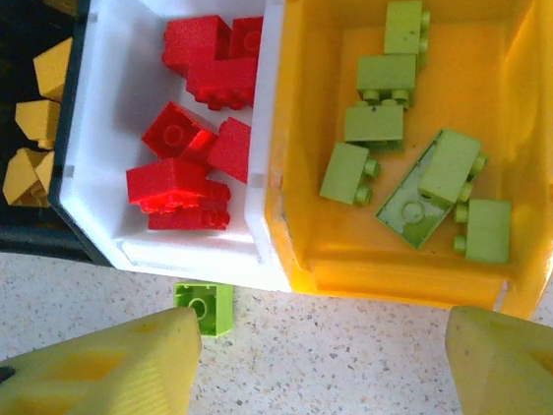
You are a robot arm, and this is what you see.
Relative to the gripper's fingertips, the yellow container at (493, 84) is positioned 10.2 cm right, 2.5 cm up and 16.0 cm forward.
Along where the gripper points, the separation between its tips and the green brick at (484, 244) is 8.6 cm.
From the end effector fingertips to the lime-green lego at (211, 300) it is 16.3 cm.
In the left-right direction, the green brick at (484, 244) is displaced from the claw by 8.0 cm right.
